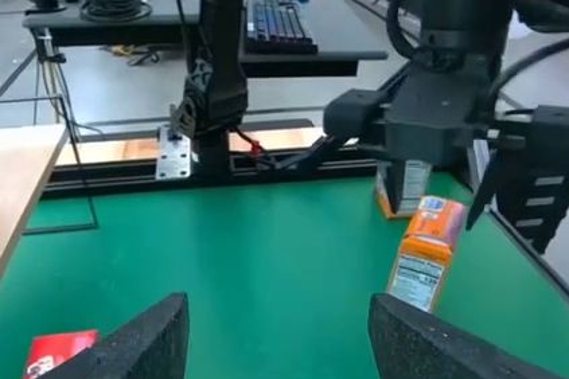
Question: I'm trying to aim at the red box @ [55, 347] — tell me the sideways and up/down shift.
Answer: Left: 5.1 inches and down: 4.2 inches.

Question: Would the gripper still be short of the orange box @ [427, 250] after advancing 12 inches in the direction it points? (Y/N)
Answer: N.

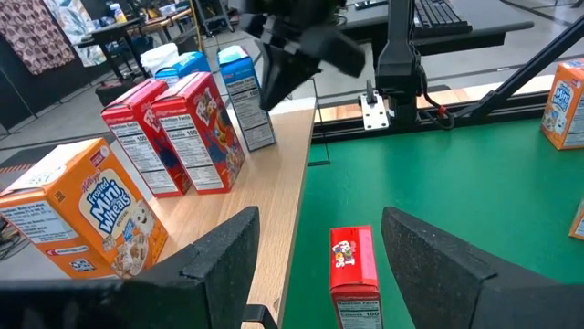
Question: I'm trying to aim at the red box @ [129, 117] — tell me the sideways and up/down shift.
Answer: Left: 7.1 inches and up: 0.0 inches.

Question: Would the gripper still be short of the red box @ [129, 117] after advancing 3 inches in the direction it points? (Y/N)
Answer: Y.

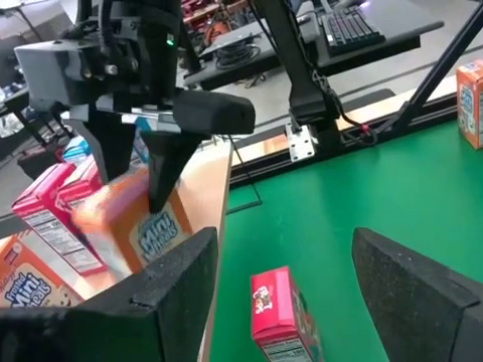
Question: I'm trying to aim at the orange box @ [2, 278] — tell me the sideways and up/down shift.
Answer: Left: 8.6 inches and down: 4.2 inches.

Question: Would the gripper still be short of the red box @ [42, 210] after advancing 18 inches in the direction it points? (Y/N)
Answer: N.

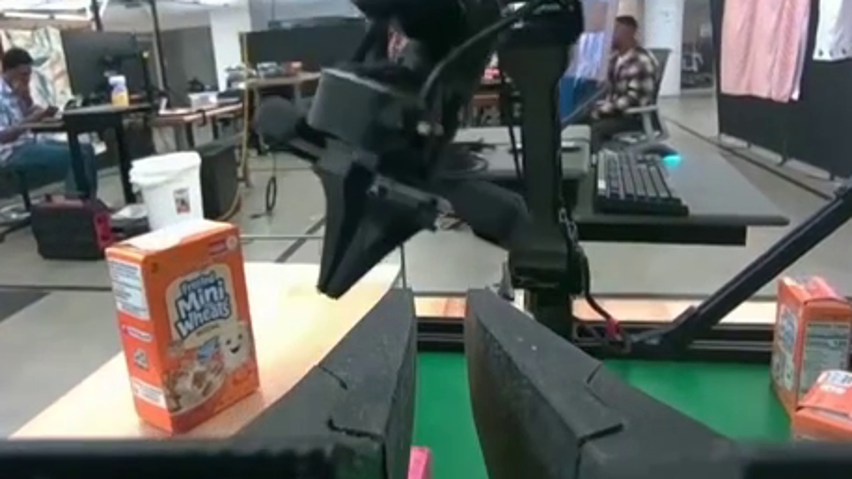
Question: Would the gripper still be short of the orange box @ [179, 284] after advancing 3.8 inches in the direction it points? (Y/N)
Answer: Y.

